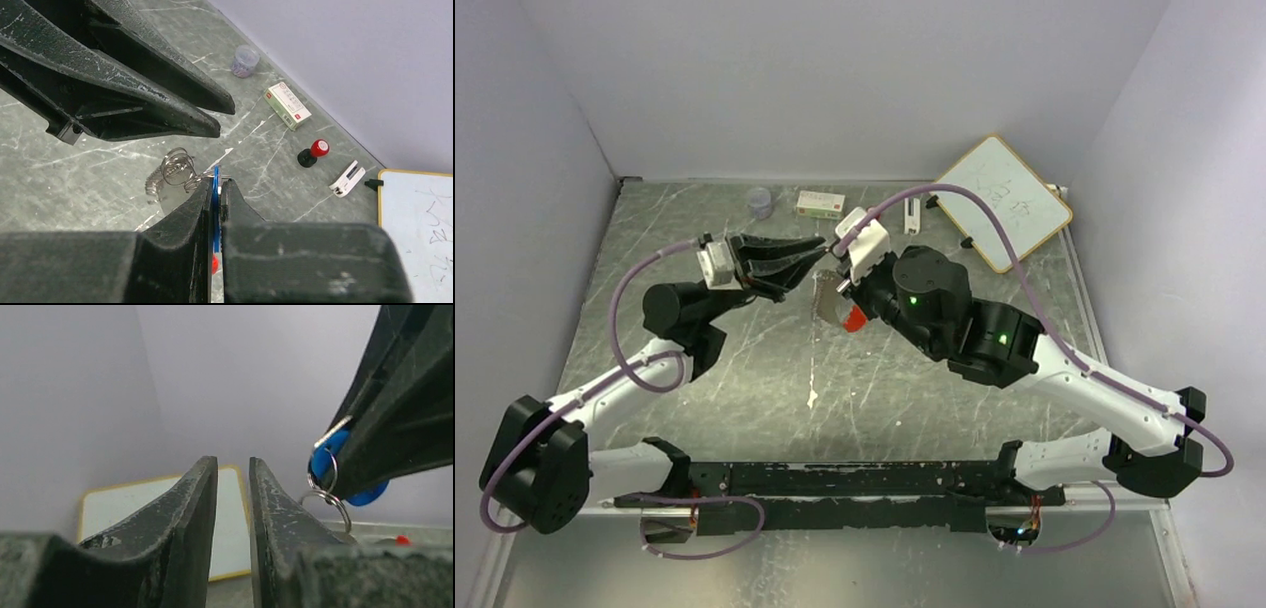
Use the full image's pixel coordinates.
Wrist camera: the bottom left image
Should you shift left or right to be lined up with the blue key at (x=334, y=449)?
Easy: right.
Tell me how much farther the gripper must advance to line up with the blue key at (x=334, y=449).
Still 0.5 inches.
